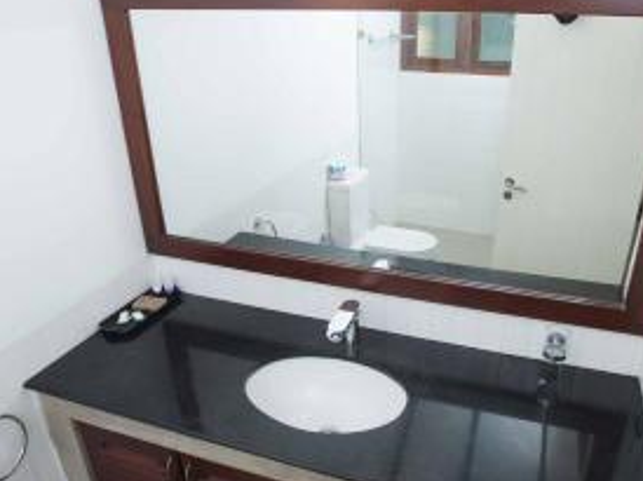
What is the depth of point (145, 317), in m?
1.673
